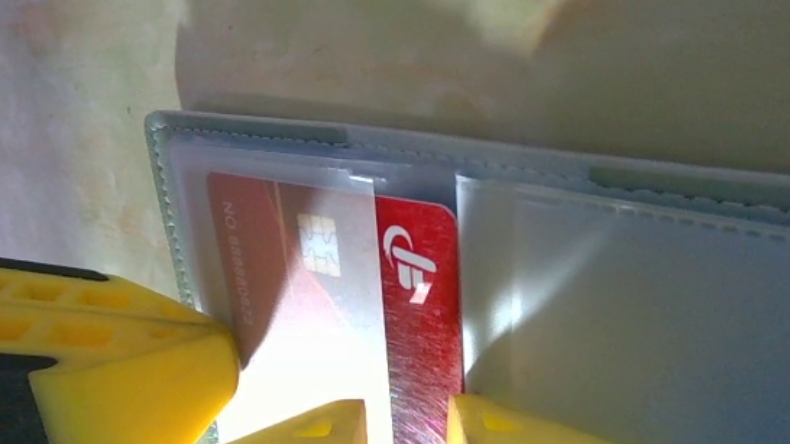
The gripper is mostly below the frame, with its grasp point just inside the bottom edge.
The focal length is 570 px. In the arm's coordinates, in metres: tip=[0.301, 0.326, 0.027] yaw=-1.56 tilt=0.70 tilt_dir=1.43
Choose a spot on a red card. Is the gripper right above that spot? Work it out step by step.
Red card: at (423, 289)
Going straight down, the gripper lands at: (435, 400)
Gap right in the picture ≈ -0.002 m
Gap up in the picture ≈ 0.022 m
Picture right, in the arm's axes = (cos(yaw), sin(yaw)) = (cos(-1.56), sin(-1.56)) = (0.011, -1.000)
Picture up, in the arm's axes = (-sin(yaw), cos(yaw)) = (1.000, 0.011)
Move = gap right × picture right + gap up × picture up = -0.002 × (0.011, -1.000) + 0.022 × (1.000, 0.011) = (0.022, 0.002) m
Goal = tip + move = (0.301, 0.326) + (0.022, 0.002) = (0.323, 0.328) m
Distance to move = √(0.022² + 0.002²) = 0.022 m
Lined up (within 0.02 m)? 0.022 ≥ 0.02, so no
